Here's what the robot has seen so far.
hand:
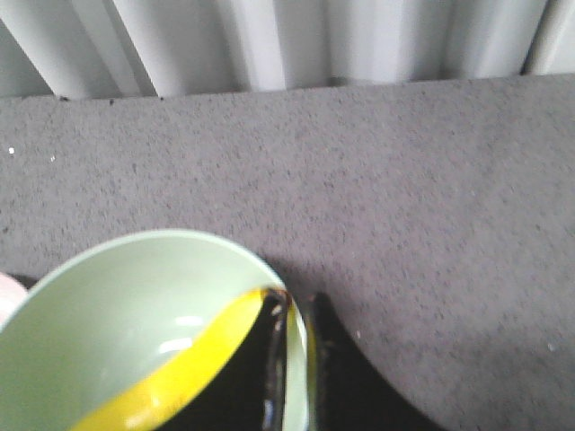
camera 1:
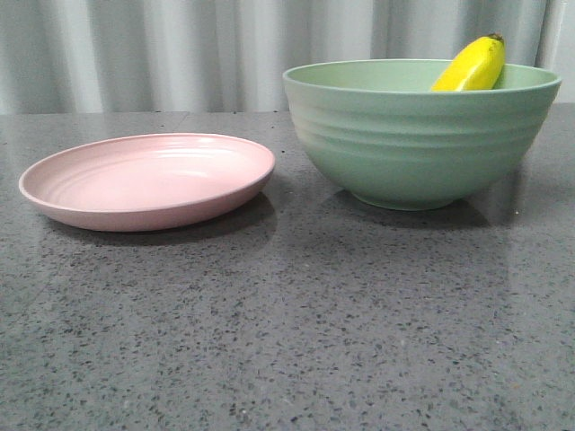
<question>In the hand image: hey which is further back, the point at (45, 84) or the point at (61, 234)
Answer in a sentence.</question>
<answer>For the point at (45, 84) versus the point at (61, 234), the deeper object is the point at (45, 84).</answer>
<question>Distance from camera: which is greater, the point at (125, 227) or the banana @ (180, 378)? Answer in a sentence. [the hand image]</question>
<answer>Comparing the point at (125, 227) with the banana @ (180, 378), the object at greater depth is the point at (125, 227).</answer>
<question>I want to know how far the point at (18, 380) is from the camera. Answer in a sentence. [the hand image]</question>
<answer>The distance between the lens and the point at (18, 380) is 10.7 inches.</answer>
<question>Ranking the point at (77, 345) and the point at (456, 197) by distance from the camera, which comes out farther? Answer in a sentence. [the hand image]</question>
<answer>Of the point at (77, 345) and the point at (456, 197), the one farther from the camera is the point at (456, 197).</answer>
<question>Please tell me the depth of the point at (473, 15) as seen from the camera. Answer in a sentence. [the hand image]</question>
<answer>Looking through the camera, the point at (473, 15) is about 17.9 inches away.</answer>
